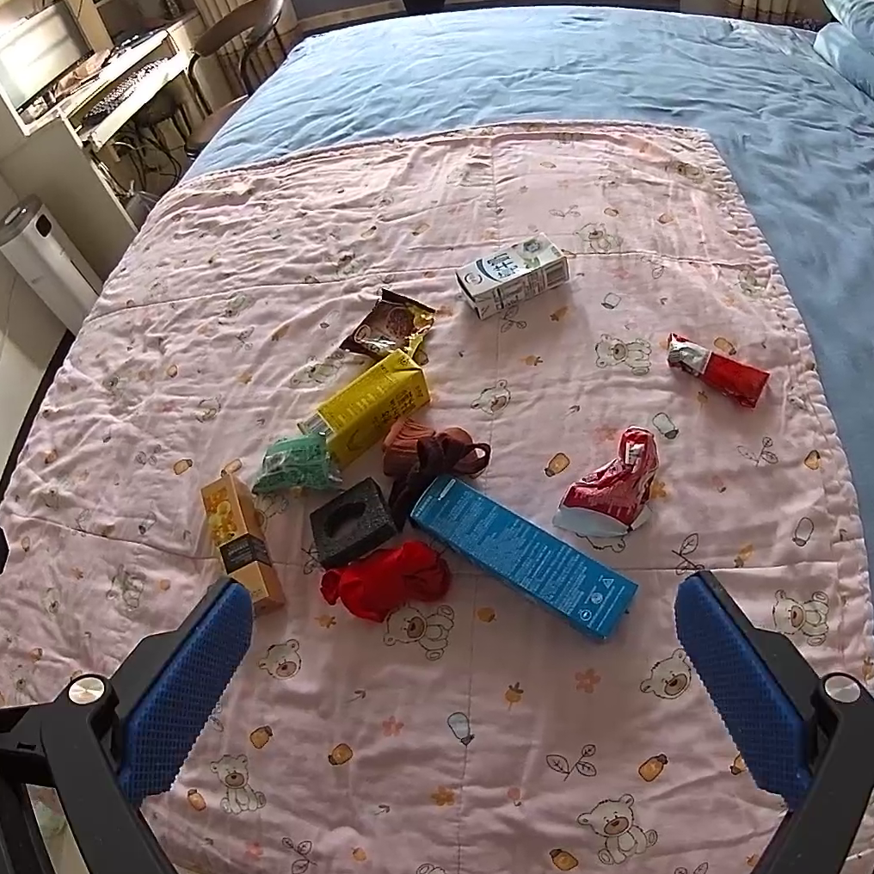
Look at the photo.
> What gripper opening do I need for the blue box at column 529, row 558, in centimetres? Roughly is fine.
5 centimetres
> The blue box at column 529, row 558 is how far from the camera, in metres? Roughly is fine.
0.37 metres
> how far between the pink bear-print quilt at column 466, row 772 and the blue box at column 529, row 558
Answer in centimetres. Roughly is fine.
17 centimetres
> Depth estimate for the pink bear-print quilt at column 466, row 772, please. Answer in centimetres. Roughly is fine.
34 centimetres
